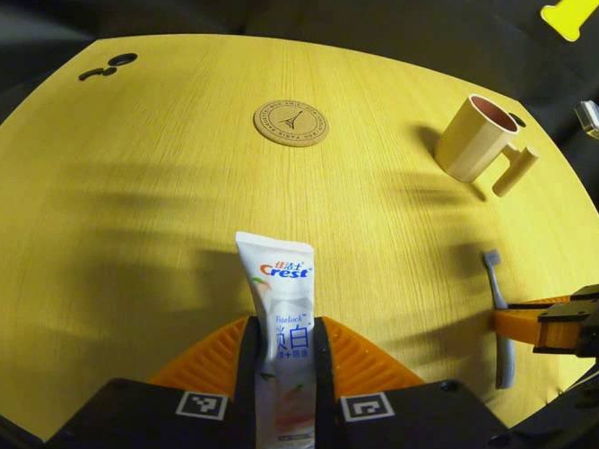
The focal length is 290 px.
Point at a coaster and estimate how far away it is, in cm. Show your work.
Pixel: (290, 123)
Opposite edges: (253, 119), (328, 127)
Size in the image = √((328 - 253)² + (127 - 119)²) = 75 px
True size ≈ 9.3 cm
Depth = focal length · true size / size in the image = 290 · 9.3 / 75 = 36.0 cm
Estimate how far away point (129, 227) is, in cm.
22.0
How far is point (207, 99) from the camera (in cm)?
34.2
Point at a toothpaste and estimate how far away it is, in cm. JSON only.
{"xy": [282, 315], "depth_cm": 11.9}
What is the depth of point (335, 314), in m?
0.205
